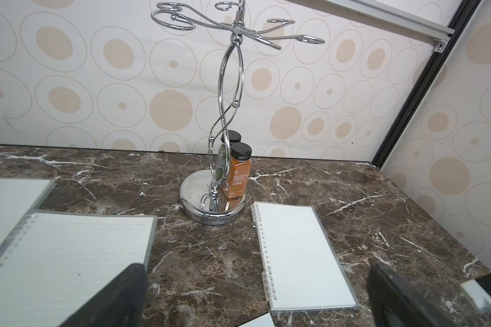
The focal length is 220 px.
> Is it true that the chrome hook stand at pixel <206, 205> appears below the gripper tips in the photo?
no
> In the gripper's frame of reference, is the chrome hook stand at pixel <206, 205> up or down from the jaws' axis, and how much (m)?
0.203 metres down
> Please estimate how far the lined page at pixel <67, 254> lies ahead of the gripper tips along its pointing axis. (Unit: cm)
16.1 centimetres
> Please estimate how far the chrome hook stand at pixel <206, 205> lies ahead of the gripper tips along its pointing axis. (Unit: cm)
28.7 centimetres
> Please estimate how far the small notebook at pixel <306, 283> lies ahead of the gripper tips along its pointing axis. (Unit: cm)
17.8 centimetres
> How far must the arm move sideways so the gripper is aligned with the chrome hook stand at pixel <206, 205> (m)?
0.098 metres to the left
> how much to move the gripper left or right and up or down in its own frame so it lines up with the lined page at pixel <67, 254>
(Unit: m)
0.274 metres to the left, 0.184 metres down
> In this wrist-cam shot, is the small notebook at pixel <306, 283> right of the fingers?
yes
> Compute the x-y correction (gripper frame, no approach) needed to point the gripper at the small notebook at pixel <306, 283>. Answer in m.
0.084 metres to the right, 0.270 metres down
